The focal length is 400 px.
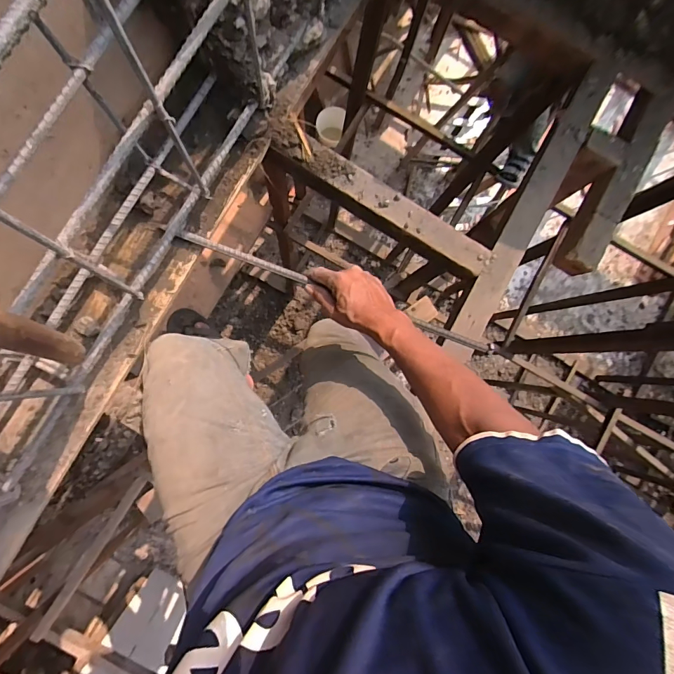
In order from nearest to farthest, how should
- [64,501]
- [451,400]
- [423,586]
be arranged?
[423,586], [451,400], [64,501]

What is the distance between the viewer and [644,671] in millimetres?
149

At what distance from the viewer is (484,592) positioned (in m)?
0.216

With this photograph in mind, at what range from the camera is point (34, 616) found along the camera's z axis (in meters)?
1.581

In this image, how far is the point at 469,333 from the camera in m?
0.642

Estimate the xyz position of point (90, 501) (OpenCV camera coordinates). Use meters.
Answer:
(-0.864, 0.576, 1.386)

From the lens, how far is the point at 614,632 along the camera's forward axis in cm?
16.4

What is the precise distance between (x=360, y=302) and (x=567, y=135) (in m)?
0.486

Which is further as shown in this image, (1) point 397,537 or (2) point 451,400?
(2) point 451,400

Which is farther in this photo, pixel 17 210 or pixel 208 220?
pixel 208 220

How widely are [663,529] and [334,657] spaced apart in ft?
0.698

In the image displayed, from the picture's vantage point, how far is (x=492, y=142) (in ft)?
5.571

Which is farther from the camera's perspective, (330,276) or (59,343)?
(330,276)

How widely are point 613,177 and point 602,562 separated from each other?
0.700m

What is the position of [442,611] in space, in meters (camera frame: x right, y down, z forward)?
(0.057, 0.149, 0.215)

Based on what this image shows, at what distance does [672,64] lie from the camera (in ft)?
2.212

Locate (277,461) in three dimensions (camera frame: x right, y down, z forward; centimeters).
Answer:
(-7.6, 16.0, 50.9)

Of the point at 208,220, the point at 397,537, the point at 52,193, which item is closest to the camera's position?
the point at 397,537

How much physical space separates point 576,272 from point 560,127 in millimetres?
248

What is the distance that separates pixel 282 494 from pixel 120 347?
1.069 feet

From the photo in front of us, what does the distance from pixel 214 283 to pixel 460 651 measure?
5.324 ft

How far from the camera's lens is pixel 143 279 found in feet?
1.767

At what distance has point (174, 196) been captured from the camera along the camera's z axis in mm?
594
